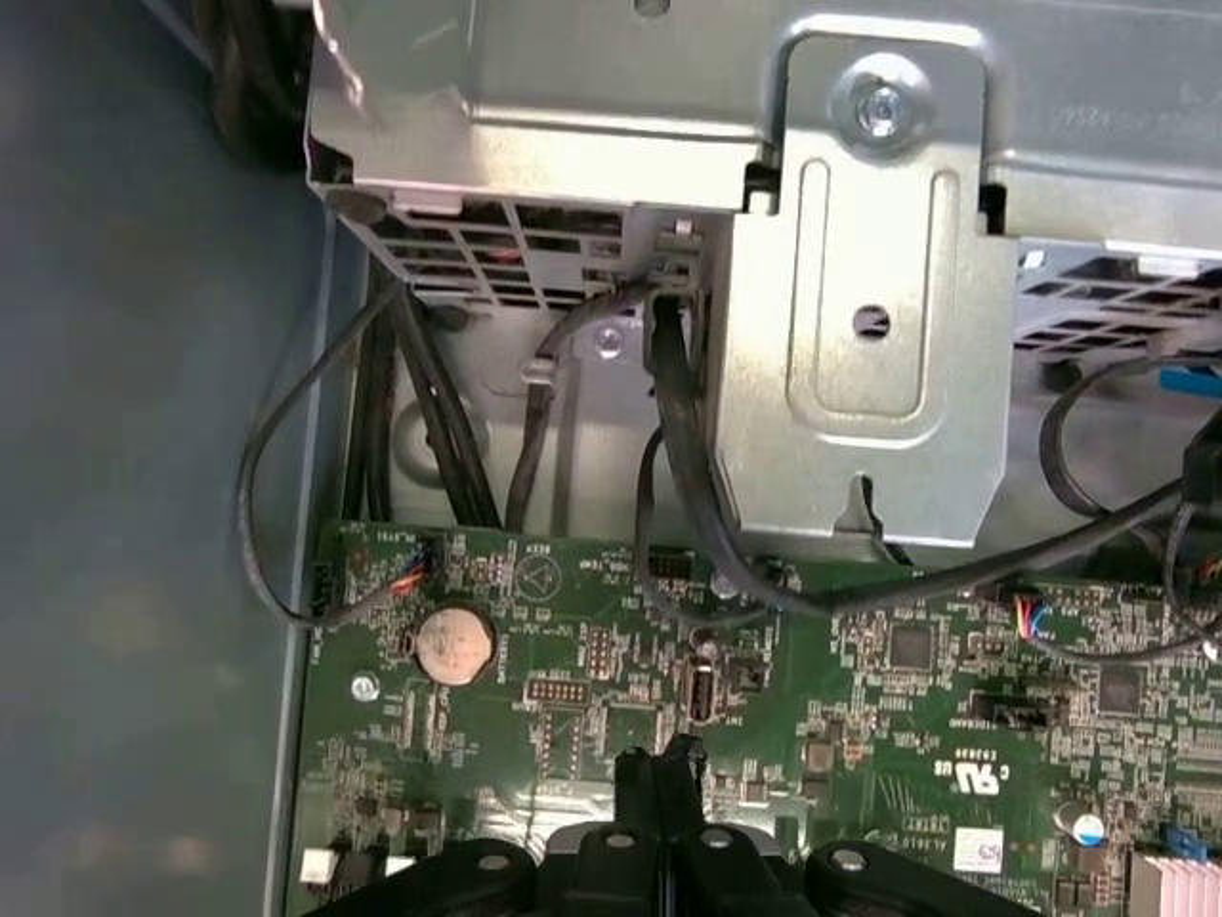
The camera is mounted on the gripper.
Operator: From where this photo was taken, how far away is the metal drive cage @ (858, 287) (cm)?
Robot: Somewhere near 12.6 centimetres.
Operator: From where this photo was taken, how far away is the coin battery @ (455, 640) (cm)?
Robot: Somewhere near 19.9 centimetres.
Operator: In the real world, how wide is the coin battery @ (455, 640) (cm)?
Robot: I'd say 2.0 centimetres.
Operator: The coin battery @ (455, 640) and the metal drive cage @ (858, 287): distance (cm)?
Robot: About 13.4 centimetres, straight-line.
